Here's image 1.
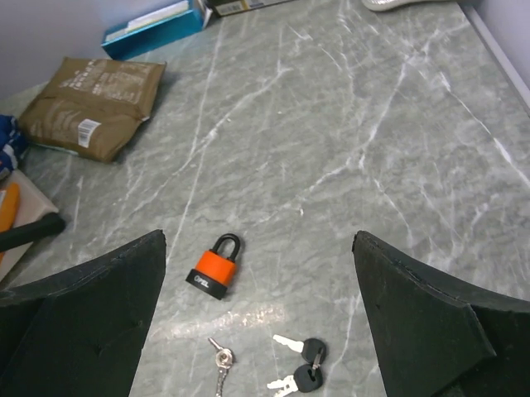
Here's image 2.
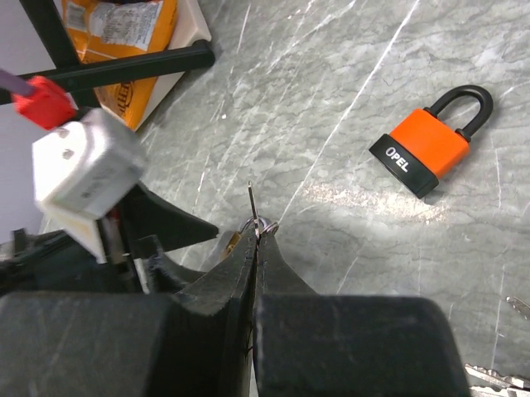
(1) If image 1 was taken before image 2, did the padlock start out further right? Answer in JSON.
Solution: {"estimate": "no"}
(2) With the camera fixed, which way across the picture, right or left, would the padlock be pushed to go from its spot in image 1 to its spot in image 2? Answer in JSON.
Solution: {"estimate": "right"}
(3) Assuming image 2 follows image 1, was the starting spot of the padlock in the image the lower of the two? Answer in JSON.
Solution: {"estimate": "yes"}
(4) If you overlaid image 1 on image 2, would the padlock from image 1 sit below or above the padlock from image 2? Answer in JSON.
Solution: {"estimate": "below"}
